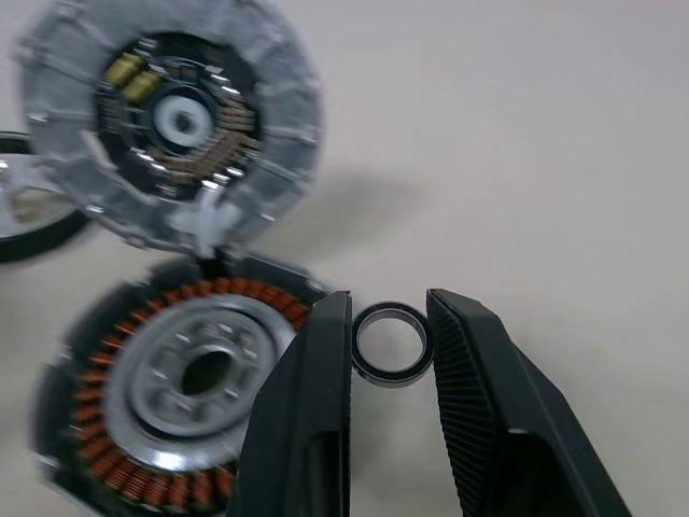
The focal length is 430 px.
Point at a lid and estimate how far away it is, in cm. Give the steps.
Pixel: (173, 117)
Endpoints: (30, 128), (320, 128)
Size in the image = 320 - 30 = 290 px
Physical size ~ 9.3 cm
Distance from the camera = focal length * physical size / size in the image = 430 * 9.3 / 290 = 13.8 cm
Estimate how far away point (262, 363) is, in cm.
13.5
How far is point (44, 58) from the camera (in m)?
0.130
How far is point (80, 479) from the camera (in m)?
0.114
